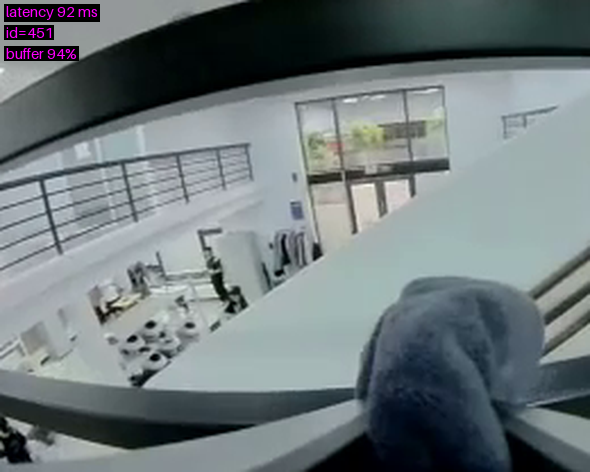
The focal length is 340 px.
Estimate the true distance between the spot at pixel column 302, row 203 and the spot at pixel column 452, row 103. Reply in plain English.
roughly 13.6ft
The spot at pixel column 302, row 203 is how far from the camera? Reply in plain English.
Somewhere near 27.2ft.
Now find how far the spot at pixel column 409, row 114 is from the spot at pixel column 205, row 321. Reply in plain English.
Around 19.3ft, point to point.
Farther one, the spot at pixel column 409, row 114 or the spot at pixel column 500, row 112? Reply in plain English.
The spot at pixel column 409, row 114 is more distant.
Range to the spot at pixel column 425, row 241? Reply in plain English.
Roughly 5.2ft from the viewpoint.
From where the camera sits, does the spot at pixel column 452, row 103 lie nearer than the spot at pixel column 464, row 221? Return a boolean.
false
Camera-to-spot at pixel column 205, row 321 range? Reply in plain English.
Maybe 20.3ft.
